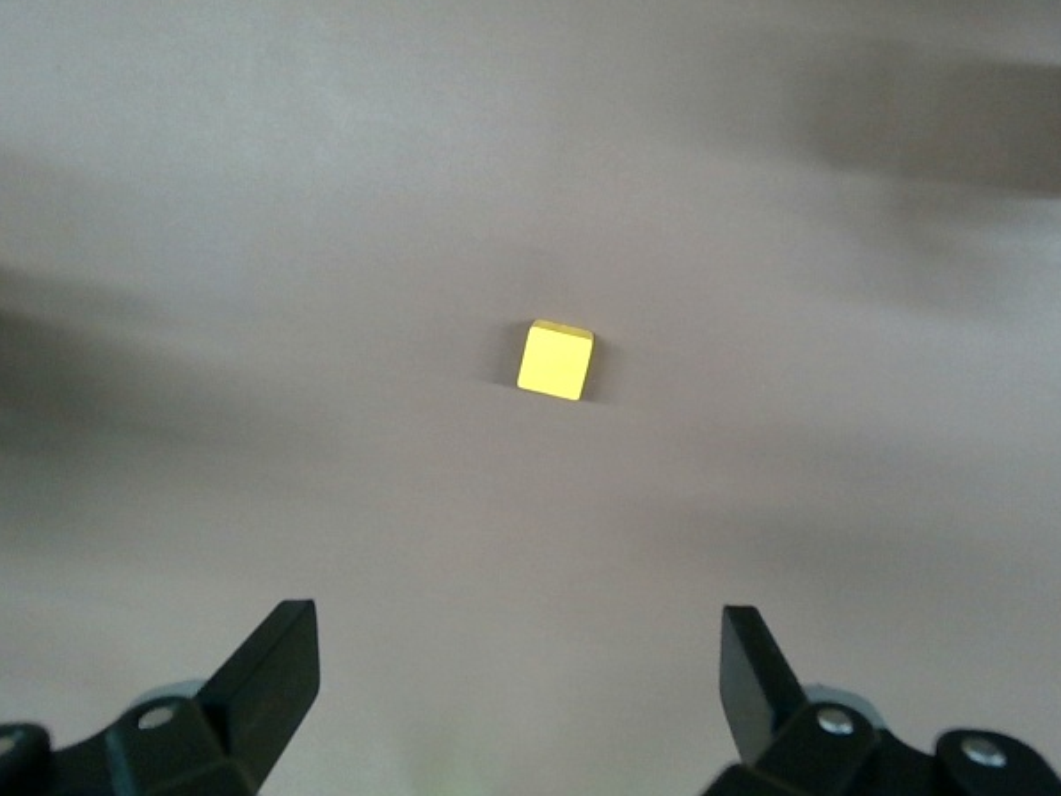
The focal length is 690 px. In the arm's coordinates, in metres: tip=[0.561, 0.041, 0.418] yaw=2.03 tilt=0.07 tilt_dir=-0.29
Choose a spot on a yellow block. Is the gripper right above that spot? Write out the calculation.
Yellow block: at (557, 352)
Where the gripper would land: (574, 371)
Offset right in the picture ≈ -0.013 m
Offset up in the picture ≈ 0.015 m
Picture right, in the arm's axes = (cos(yaw), sin(yaw)) = (cos(2.03), sin(2.03)) = (-0.443, 0.896)
Picture up, in the arm's axes = (-sin(yaw), cos(yaw)) = (-0.896, -0.443)
Move = offset right × picture right + offset up × picture up = -0.013 × (-0.443, 0.896) + 0.015 × (-0.896, -0.443) = (-0.008, -0.018) m
New position = tip + move = (0.561, 0.041) + (-0.008, -0.018) = (0.553, 0.023) m
Length of the move = √((-0.008)² + (-0.018)²) = 0.01970 m
Lined up (within 0.02 m)? 0.01970 < 0.02, so yes
